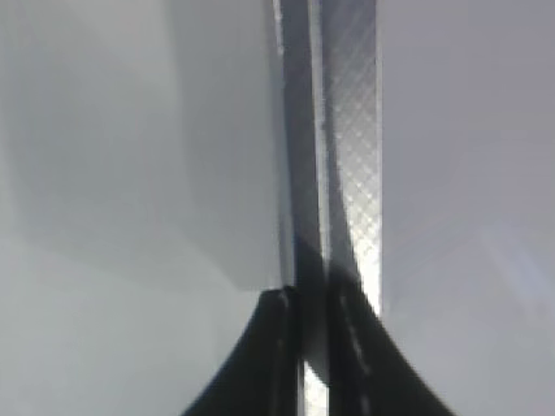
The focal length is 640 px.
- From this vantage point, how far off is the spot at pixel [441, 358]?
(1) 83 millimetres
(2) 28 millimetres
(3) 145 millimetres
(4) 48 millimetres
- 3
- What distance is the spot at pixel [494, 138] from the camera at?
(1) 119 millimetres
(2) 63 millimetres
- 1
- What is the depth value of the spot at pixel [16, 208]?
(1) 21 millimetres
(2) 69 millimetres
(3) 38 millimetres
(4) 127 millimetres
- 4
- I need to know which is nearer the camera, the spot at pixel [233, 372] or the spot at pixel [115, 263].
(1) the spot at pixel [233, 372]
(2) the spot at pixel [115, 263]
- 1
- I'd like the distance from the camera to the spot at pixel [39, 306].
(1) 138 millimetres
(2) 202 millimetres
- 1
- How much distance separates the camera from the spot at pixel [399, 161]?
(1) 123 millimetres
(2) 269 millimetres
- 1
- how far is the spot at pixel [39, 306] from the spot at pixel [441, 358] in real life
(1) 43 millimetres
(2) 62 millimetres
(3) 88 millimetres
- 3
